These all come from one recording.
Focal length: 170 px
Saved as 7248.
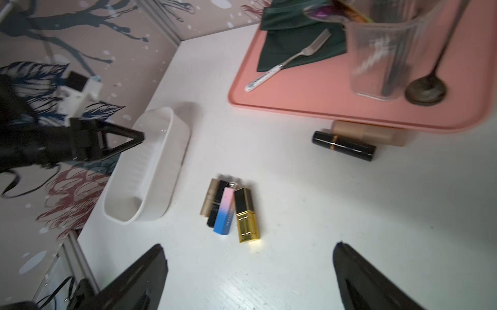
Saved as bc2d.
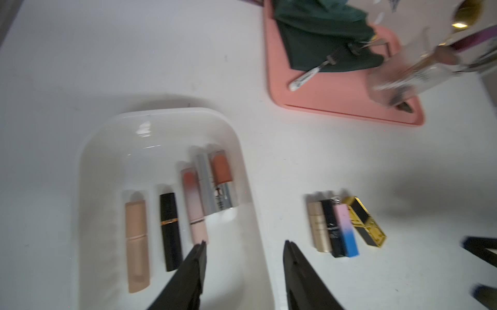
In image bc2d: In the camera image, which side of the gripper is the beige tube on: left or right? left
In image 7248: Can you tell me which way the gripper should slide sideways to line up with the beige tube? right
